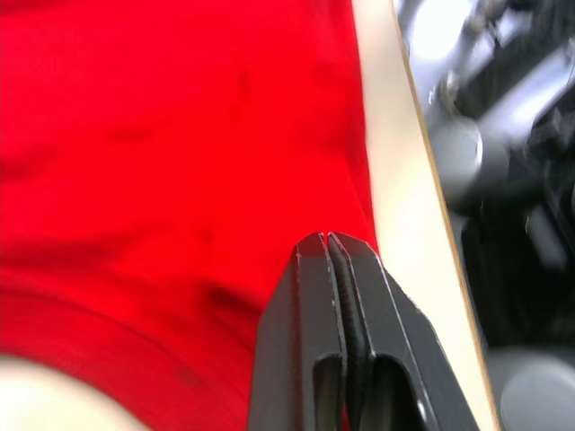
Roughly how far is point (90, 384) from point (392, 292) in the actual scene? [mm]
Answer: About 96 millimeters.
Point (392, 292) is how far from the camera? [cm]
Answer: About 6.6 centimeters.
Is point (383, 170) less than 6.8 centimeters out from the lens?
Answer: Nope.
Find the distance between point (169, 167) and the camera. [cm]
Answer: About 14.1 centimeters.
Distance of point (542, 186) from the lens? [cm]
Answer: About 32.7 centimeters.
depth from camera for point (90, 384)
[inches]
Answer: About 4.2 inches.
